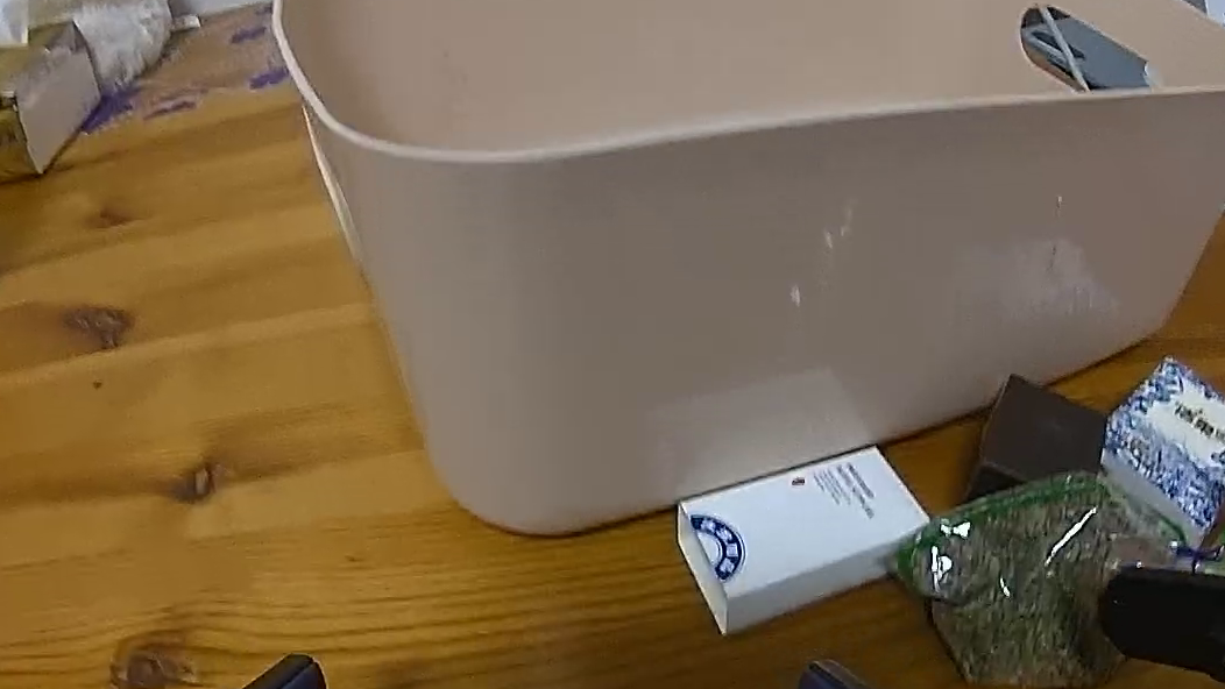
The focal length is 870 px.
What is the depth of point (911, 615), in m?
0.206
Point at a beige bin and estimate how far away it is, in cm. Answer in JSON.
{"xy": [701, 189], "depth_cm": 14.3}
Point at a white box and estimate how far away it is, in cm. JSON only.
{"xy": [772, 546], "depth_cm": 20.6}
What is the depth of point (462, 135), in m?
0.326
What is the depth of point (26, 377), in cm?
28.5
